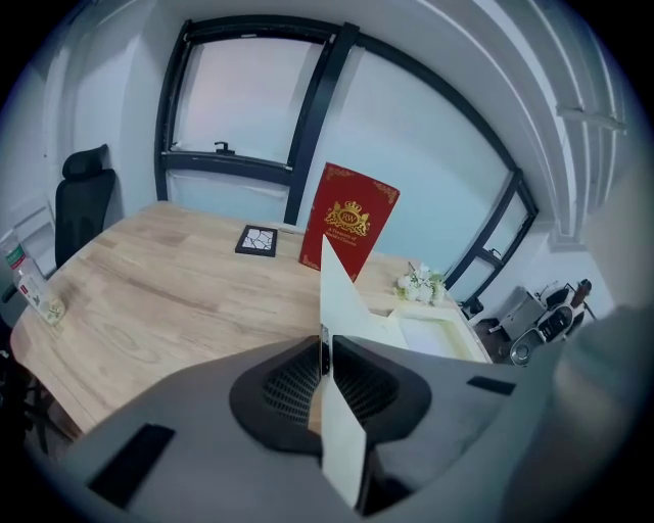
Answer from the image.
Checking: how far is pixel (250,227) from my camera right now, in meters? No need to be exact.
0.50m.
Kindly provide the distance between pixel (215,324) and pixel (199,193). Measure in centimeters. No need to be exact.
96cm.
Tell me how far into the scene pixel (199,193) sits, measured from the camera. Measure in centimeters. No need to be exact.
76cm.
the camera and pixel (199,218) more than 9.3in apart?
Yes.
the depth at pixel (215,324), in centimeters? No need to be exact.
23cm.
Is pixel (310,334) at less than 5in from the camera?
No.
